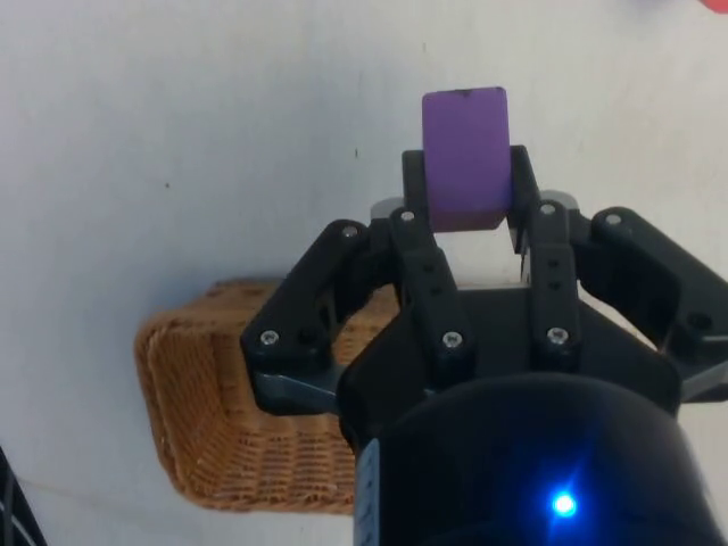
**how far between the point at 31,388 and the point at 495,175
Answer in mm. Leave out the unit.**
436

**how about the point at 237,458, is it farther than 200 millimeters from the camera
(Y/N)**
Y

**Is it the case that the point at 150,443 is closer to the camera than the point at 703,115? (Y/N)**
N

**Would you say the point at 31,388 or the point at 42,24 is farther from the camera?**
point at 31,388

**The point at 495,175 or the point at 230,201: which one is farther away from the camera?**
point at 230,201

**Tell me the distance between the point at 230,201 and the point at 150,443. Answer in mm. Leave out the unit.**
236

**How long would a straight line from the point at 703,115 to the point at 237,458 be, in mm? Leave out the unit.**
376

